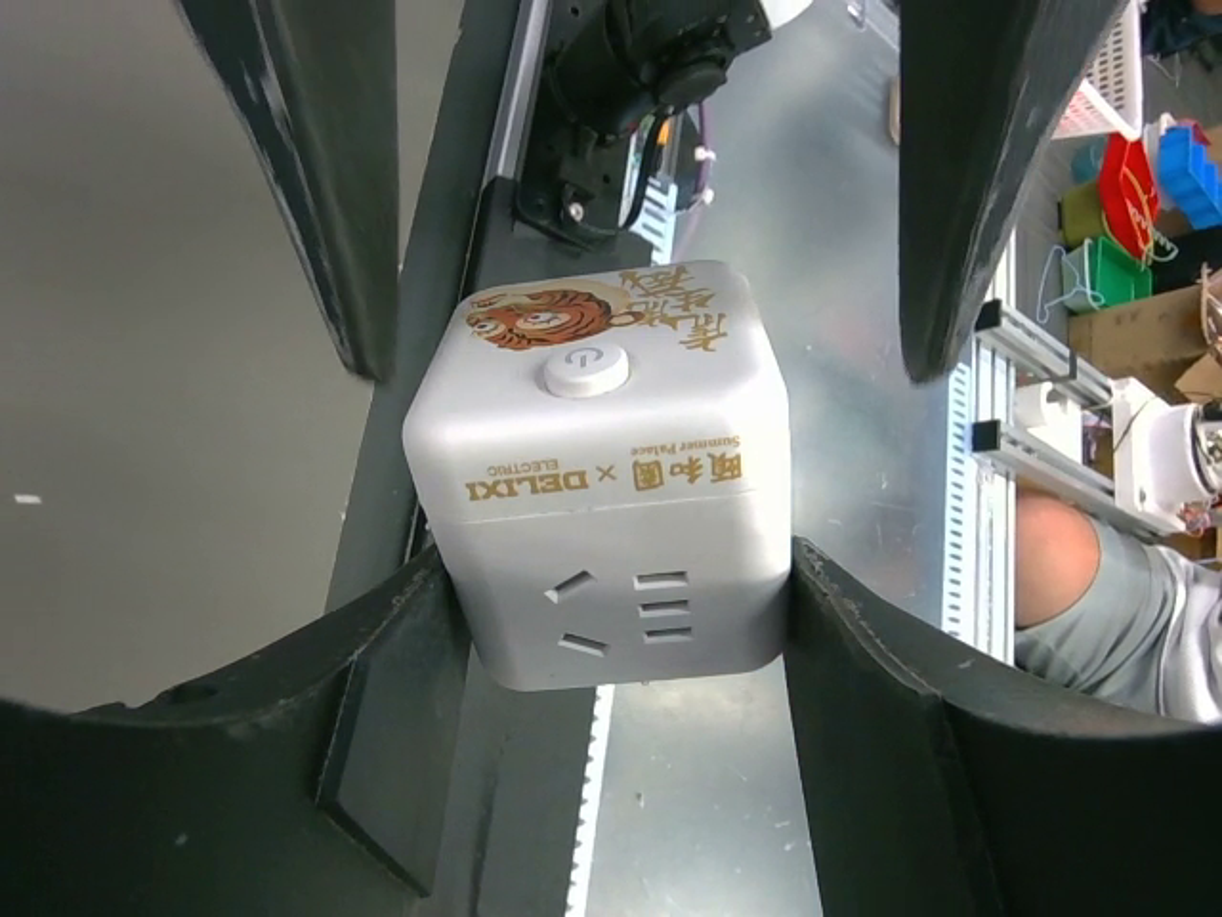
Q: Does the small white adapter near column 596, row 428 stretch wider than 3 inches? (yes/no)
A: no
